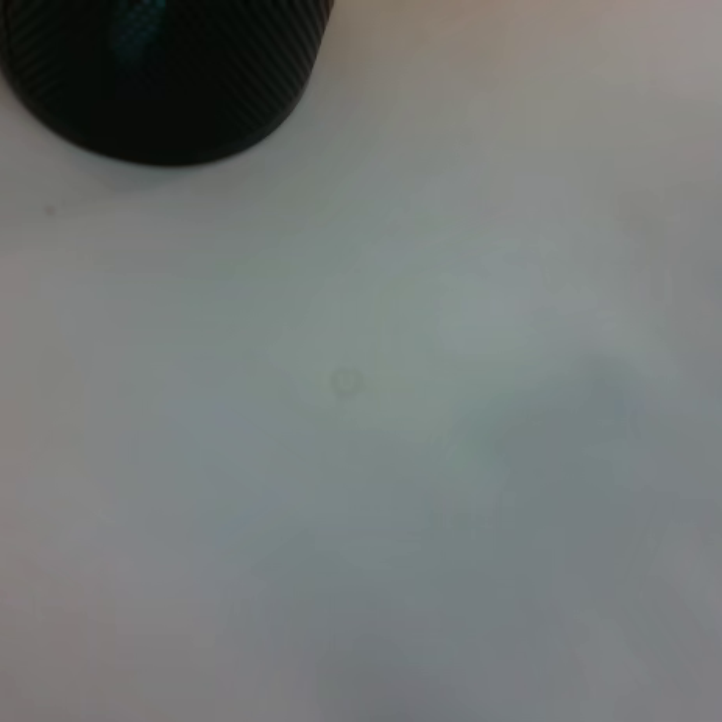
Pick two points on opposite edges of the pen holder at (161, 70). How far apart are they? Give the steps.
Physical span ≈ 6.8 cm
Opposite edges: (8, 82), (307, 82)
Apparent span = 307 − 8 = 299 px
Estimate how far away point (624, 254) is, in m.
0.239
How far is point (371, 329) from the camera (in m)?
0.220
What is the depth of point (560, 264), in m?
0.235
